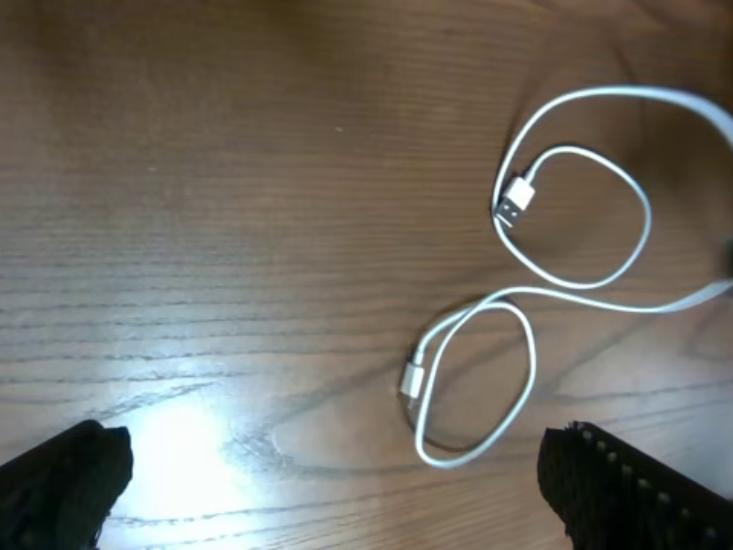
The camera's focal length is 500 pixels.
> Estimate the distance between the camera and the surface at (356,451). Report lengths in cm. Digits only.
27.4
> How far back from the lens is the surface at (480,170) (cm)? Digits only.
27.0
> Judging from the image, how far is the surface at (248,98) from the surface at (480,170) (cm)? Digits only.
12.8
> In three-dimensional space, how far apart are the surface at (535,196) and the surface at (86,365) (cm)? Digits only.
24.7
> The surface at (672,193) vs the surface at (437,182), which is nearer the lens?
surface at (437,182)
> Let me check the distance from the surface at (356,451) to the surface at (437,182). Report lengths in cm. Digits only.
15.2
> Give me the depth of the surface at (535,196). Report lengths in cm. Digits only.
29.0
